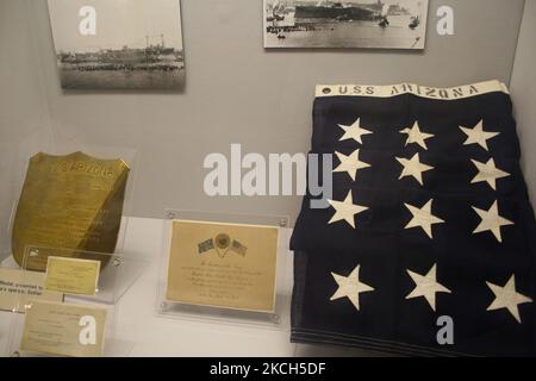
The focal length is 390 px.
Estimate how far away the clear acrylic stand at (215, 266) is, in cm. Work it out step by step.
Edges: (161, 265), (277, 265)
Real span ~ 23.5 cm
Span in pixels = 277 - 161 = 116 px
Distance = focal length * real span / span in pixels = 390 * 23.5 / 116 = 79.0 cm
